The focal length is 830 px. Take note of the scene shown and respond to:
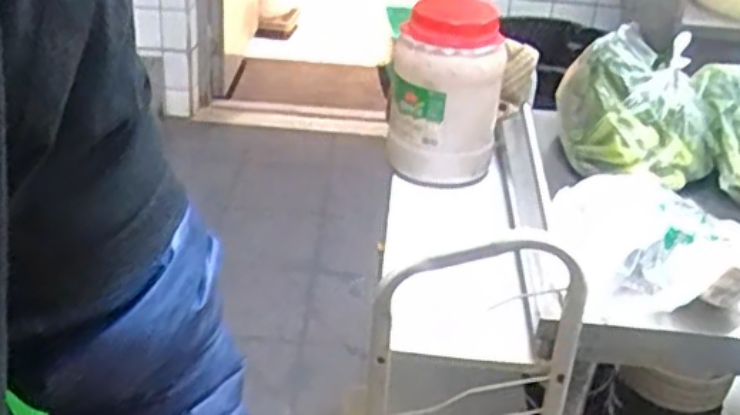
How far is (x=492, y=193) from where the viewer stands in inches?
52.91

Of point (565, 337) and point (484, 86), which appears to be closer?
point (565, 337)

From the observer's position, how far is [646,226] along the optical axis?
3.475ft

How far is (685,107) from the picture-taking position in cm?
118.0

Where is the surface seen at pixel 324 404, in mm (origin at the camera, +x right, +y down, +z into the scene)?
(-104, 449, 1901)

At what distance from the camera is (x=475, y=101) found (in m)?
1.27

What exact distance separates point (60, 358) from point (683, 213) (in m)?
0.84

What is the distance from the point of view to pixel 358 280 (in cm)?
220.6

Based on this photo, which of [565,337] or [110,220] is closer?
[110,220]

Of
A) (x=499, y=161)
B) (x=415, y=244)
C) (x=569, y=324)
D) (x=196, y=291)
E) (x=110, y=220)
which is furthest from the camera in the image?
(x=499, y=161)

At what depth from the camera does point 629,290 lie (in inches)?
38.61

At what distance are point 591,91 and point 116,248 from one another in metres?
0.99

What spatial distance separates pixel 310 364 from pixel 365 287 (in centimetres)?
24.9

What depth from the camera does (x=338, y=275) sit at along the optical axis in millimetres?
2268

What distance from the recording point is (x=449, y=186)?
51.60 inches

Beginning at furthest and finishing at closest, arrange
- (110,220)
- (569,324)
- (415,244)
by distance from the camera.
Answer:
1. (415,244)
2. (569,324)
3. (110,220)

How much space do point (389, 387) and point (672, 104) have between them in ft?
1.92

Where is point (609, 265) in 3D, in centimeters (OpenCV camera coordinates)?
(30.6, 7.5, 105.6)

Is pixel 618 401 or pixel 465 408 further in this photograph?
pixel 618 401

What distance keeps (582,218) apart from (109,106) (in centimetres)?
91.1

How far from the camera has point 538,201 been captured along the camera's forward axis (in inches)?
48.68

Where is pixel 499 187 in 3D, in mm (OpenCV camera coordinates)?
(211, -32, 1341)

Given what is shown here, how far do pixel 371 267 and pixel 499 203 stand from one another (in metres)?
0.94
